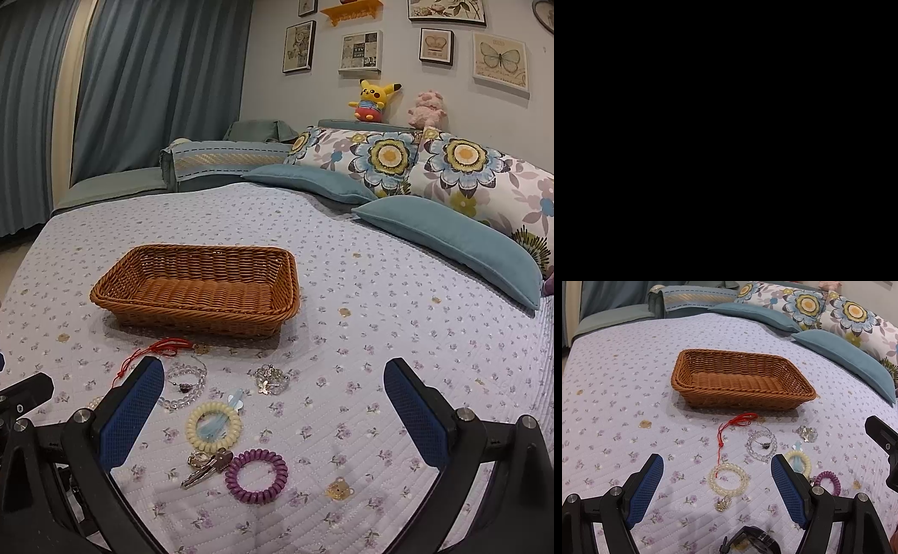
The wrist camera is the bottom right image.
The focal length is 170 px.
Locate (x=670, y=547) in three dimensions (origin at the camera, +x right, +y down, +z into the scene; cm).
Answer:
(-6.1, 14.3, 13.5)

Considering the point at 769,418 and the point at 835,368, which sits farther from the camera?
the point at 835,368

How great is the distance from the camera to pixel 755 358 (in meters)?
0.428

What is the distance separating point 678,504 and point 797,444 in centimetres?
22.7

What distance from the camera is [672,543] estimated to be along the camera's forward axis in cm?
14.0

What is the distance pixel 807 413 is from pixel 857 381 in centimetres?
48.1

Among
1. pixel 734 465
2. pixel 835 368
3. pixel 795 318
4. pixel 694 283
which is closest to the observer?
pixel 734 465

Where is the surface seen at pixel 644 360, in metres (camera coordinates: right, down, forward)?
(-0.248, -0.165, 0.430)

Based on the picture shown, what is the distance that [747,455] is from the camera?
259mm

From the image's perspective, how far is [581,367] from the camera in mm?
360

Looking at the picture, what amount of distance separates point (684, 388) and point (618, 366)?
28.0 cm

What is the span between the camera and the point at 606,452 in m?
0.202

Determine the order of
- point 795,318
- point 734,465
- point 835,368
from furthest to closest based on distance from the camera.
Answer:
1. point 795,318
2. point 835,368
3. point 734,465

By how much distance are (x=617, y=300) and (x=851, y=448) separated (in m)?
2.479

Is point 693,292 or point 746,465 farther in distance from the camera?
point 693,292

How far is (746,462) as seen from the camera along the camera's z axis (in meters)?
0.248

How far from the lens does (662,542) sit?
13.8 cm

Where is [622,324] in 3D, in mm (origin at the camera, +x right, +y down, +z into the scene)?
(-781, -680, 913)

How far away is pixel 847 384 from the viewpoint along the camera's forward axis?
56.0 centimetres

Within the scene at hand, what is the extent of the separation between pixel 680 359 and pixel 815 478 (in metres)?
0.354

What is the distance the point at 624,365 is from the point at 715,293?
1.111 meters

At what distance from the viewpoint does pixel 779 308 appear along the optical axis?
92.9 cm

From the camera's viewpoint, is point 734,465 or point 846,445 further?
point 846,445
